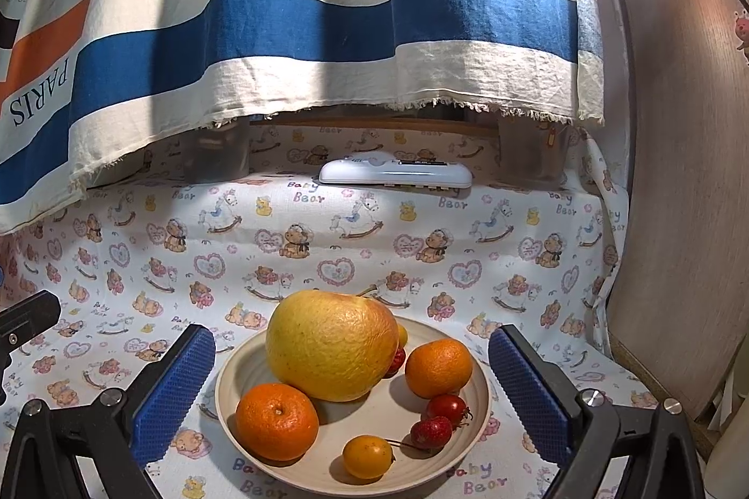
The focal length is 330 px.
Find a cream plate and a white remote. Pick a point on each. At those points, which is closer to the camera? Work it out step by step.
Cream plate: pixel (386, 412), depth ≈ 20.9 cm
White remote: pixel (363, 168), depth ≈ 29.4 cm
Compare the depths: 20.9 < 29.4
Answer: cream plate
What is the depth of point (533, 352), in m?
0.082
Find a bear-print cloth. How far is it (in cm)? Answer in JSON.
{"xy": [154, 255], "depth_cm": 31.8}
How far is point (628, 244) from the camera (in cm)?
27.3
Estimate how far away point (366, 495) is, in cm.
12.5
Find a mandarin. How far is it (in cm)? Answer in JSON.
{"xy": [276, 419], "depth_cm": 16.0}
